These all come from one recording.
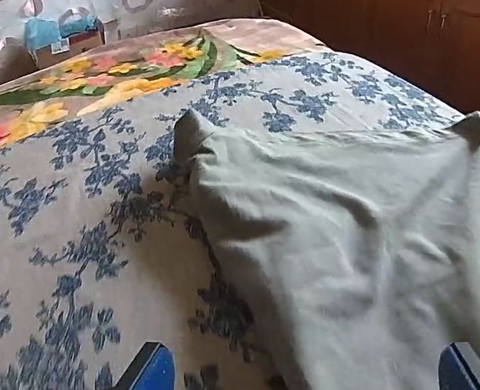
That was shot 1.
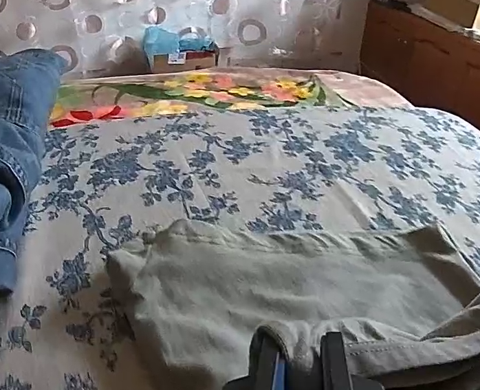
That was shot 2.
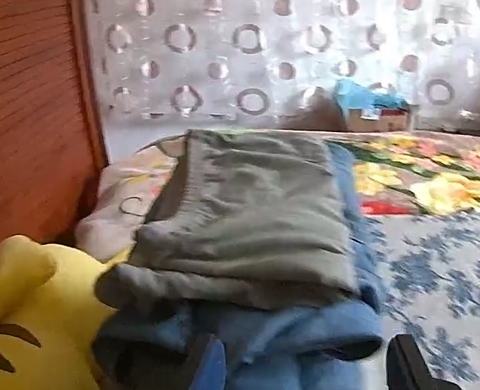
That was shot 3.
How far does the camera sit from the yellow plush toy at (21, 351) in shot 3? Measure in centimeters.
39.3

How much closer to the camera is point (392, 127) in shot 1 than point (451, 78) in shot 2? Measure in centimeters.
125.0

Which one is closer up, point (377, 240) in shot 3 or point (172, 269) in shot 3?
point (172, 269) in shot 3

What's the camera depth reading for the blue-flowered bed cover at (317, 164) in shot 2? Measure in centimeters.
37.0

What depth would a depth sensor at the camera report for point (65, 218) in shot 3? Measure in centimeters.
98.3

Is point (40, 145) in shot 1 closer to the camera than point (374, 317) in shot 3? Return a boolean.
false

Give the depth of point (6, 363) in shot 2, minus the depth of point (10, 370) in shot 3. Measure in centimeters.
-17.5

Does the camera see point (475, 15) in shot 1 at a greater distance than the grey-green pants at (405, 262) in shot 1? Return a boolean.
true

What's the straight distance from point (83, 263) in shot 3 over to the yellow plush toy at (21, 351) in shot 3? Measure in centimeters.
17.7

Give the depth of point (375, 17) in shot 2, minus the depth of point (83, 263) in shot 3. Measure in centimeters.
140.6

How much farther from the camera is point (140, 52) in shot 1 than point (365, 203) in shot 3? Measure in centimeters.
19.0

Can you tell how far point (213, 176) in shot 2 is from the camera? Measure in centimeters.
34.5

